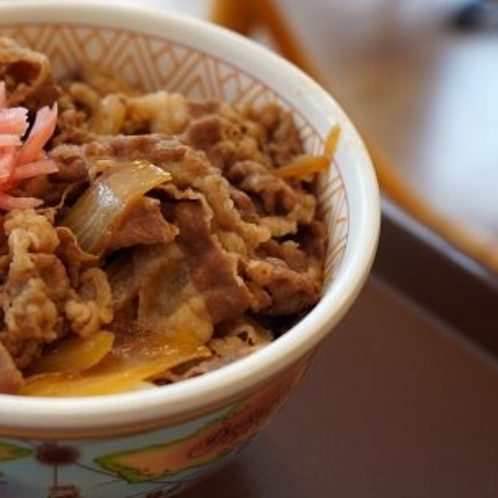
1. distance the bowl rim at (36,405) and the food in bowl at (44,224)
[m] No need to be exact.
0.05m
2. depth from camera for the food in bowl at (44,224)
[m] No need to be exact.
0.33m
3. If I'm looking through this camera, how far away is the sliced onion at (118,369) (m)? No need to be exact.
0.32m
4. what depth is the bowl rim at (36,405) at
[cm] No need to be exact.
29cm
